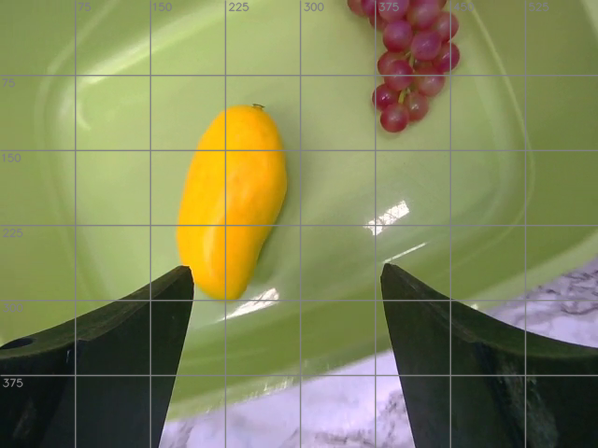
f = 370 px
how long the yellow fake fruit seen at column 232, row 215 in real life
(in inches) 4.5 in
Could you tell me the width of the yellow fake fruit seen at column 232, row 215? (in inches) 2.4 in
